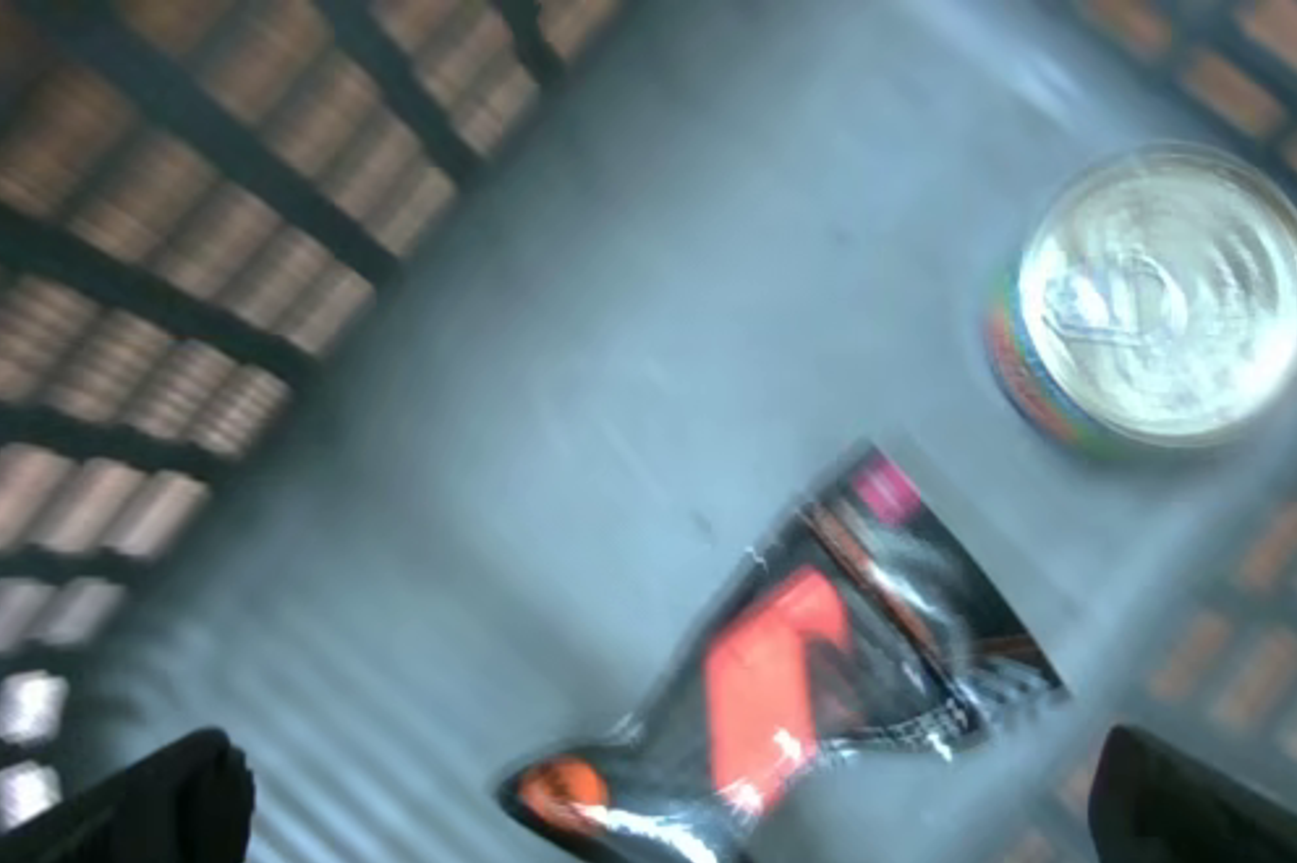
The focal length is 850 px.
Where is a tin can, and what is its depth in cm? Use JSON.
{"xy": [1159, 317], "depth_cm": 24.6}
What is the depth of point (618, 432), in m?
0.248
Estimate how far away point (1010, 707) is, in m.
0.235
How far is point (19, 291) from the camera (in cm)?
15.1
